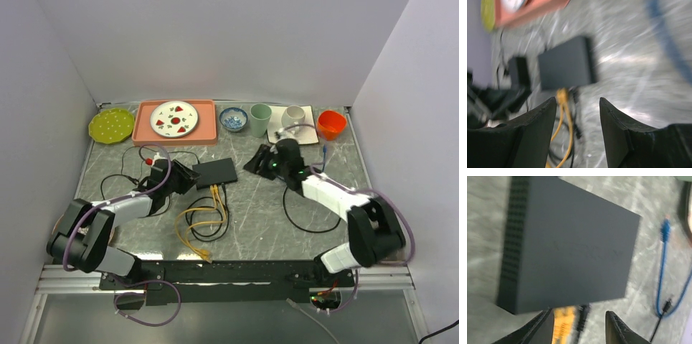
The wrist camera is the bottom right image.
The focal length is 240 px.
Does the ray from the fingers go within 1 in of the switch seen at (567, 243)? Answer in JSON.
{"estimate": true}

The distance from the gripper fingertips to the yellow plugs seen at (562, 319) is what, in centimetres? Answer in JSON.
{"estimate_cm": 7}

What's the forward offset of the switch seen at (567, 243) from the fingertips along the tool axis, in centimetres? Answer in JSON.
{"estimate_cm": 6}

